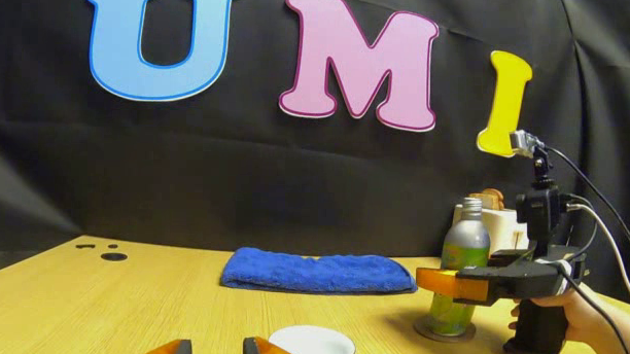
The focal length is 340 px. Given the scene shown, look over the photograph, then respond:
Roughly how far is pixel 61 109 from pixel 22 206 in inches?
11.49

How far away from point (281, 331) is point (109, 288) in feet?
1.021

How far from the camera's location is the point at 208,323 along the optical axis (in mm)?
372

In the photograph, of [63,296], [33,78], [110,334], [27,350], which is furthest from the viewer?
[33,78]

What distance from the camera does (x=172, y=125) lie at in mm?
623

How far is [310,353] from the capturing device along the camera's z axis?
0.282 meters

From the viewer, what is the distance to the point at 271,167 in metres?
0.689

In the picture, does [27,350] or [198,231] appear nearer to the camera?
[27,350]

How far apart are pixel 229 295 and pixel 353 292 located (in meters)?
0.217

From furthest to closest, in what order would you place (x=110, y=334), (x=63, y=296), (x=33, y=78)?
(x=33, y=78) → (x=63, y=296) → (x=110, y=334)

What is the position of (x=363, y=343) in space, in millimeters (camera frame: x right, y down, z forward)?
(75, 228, 363)

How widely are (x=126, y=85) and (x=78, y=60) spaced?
0.450ft

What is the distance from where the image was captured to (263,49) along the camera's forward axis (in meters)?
0.634

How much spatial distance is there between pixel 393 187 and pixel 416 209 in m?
0.094

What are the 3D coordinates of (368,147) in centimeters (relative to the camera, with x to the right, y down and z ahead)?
(12.0, -7.3, 73.0)

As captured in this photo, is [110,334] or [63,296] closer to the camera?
[110,334]

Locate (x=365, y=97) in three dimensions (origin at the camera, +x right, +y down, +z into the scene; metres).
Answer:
(0.118, -0.194, 0.698)

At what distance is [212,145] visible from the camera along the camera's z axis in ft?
2.138

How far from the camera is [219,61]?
0.612m

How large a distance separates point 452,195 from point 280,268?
49.6cm

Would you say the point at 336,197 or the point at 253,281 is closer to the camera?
the point at 253,281

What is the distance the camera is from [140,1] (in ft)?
1.751

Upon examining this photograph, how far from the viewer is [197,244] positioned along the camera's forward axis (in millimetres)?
696
